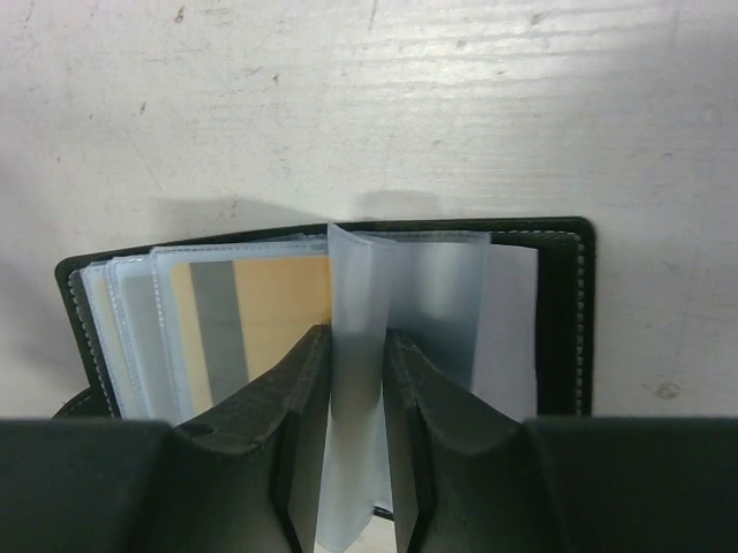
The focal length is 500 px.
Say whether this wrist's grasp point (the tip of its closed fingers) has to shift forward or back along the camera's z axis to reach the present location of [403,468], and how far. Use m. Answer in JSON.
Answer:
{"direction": "back", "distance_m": 0.047}

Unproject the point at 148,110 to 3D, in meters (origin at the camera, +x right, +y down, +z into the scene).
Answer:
(-0.074, -0.056, 0.167)

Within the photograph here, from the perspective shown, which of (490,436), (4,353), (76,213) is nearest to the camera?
(490,436)

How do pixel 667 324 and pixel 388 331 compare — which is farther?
pixel 388 331

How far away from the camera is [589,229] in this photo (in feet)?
0.401

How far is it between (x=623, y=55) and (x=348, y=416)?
119 millimetres

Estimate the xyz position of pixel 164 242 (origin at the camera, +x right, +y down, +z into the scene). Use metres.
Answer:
(-0.075, -0.013, 0.183)

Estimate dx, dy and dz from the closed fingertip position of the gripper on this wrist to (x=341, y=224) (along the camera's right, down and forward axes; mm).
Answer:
(-4, -34, 1)

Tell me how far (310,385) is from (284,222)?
0.234 ft

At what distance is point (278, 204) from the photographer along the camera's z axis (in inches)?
6.21

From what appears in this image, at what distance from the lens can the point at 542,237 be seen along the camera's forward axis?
4.98 inches

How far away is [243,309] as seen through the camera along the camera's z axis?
0.157 metres

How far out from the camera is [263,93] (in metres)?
0.147

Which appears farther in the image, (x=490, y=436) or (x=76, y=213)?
(x=76, y=213)

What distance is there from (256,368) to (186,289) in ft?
0.116

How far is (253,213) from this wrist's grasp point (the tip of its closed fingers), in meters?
0.053

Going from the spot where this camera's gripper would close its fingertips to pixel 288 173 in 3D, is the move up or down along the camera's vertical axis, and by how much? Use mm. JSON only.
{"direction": "up", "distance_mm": 49}

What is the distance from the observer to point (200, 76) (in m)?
0.155

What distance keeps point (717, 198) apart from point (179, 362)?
6.58 inches

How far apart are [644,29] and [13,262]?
0.257m

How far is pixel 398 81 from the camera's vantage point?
0.130m

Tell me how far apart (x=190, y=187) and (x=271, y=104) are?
44 millimetres

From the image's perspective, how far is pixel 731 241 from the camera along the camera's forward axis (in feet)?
0.365

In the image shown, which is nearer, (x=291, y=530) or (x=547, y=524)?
(x=547, y=524)

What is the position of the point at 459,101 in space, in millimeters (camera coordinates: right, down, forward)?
(23, -44, 126)

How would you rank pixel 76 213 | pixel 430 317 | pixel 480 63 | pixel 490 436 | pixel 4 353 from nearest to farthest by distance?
pixel 490 436 → pixel 480 63 → pixel 430 317 → pixel 76 213 → pixel 4 353

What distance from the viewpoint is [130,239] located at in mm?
190
